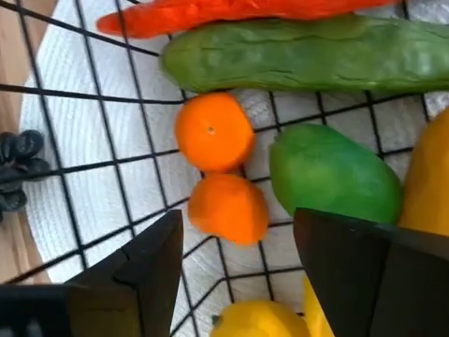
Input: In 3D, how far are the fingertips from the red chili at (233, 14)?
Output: 9.0 cm
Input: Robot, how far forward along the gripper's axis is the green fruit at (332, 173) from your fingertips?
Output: 2.6 cm
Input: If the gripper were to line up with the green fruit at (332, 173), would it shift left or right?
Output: Right
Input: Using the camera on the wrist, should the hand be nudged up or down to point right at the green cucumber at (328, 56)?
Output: Up
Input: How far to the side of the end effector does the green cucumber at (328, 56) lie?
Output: 4.1 cm to the right
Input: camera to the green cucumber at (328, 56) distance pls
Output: 13.2 cm
